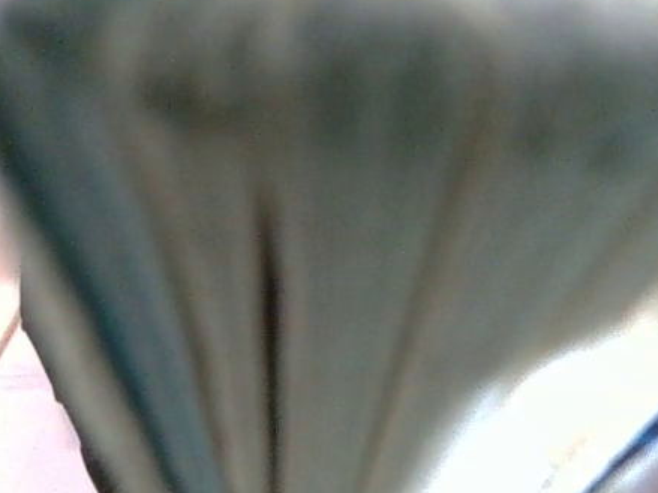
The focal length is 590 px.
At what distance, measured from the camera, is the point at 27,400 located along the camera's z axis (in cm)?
69.5

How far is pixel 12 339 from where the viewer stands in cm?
75.5

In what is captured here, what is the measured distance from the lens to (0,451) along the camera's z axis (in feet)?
2.50

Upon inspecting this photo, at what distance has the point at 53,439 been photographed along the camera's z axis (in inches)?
24.45

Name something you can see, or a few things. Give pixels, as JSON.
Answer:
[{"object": "book", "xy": [354, 262]}]
